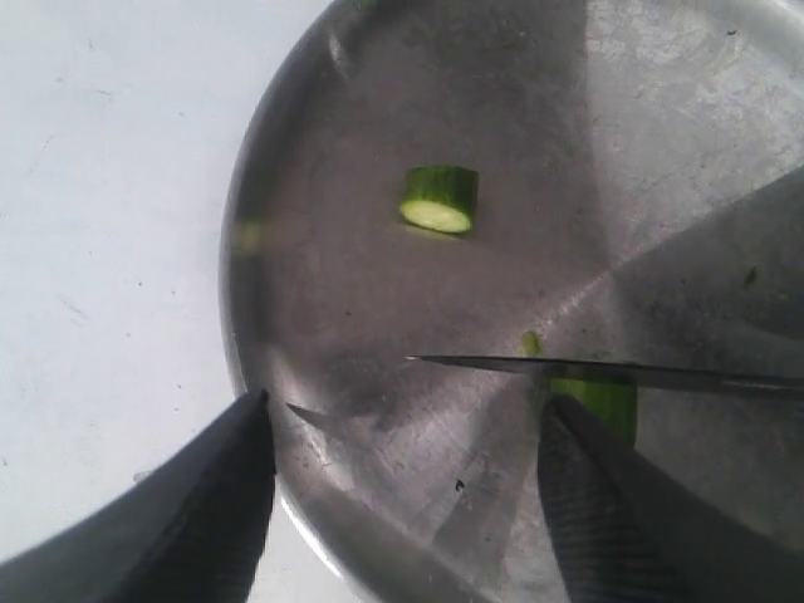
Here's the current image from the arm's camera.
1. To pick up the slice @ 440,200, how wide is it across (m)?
0.021 meters
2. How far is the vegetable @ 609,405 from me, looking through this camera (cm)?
17.0 centimeters
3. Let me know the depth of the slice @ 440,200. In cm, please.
17.0 centimeters
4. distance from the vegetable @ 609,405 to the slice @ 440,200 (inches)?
2.9 inches
